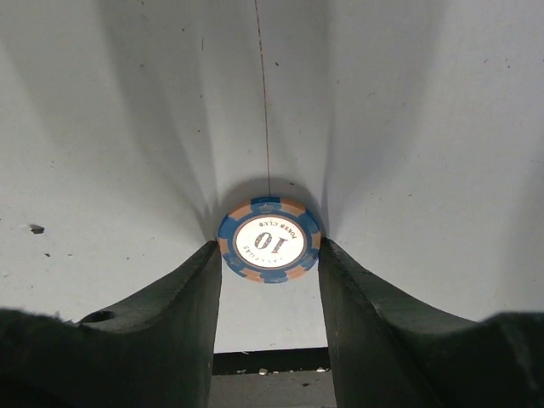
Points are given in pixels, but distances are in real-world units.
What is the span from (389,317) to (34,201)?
0.435 feet

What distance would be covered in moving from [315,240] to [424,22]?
0.080 metres

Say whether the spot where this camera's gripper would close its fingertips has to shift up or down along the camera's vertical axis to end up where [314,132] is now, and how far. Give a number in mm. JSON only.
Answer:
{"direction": "up", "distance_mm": 41}

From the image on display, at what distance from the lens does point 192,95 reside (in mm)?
113

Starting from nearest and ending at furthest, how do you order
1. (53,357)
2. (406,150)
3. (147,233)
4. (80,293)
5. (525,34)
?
(53,357) → (525,34) → (406,150) → (147,233) → (80,293)

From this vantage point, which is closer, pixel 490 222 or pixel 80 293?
pixel 490 222

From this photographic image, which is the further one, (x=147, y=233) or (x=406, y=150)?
(x=147, y=233)

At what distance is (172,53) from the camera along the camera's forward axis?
106 mm

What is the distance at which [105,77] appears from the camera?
110 mm

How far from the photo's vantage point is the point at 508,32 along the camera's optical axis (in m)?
0.102

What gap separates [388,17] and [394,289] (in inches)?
2.89

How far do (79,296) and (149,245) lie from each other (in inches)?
2.01

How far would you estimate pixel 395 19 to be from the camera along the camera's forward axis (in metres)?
0.100

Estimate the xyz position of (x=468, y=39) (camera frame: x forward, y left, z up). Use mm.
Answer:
(103, -56, 47)

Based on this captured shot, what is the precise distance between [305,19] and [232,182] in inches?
2.30

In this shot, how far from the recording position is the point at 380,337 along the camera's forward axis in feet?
0.199

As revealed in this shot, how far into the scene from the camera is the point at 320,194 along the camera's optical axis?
0.443 ft

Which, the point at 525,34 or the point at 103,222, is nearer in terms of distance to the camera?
the point at 525,34

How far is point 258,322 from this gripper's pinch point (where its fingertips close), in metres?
0.052

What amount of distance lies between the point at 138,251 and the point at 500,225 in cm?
14.7

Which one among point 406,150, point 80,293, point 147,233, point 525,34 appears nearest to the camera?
point 525,34

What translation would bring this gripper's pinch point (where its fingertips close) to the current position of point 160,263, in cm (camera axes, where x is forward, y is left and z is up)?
(0.7, 4.7, -0.8)

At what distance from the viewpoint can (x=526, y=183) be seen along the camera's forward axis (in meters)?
0.132

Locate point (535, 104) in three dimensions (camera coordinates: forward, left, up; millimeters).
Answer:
(114, -83, 31)

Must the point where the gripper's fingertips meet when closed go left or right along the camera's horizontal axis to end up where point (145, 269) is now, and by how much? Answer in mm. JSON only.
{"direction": "left", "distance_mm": 54}

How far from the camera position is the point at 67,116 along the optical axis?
0.384 feet

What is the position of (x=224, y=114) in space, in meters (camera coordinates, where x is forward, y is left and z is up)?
(0.117, 0.015, 0.029)
